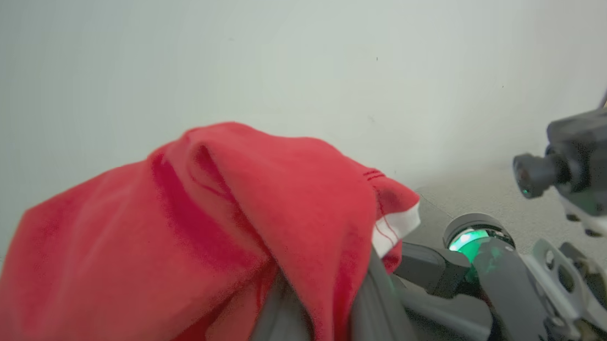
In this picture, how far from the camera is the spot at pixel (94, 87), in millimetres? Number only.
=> 508
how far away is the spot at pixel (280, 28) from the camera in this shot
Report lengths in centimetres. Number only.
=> 58
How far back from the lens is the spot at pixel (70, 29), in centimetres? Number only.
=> 46
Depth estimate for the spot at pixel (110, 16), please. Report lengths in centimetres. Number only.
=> 48
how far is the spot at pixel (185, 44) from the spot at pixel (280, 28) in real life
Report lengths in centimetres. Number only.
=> 19
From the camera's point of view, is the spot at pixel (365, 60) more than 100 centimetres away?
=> No.
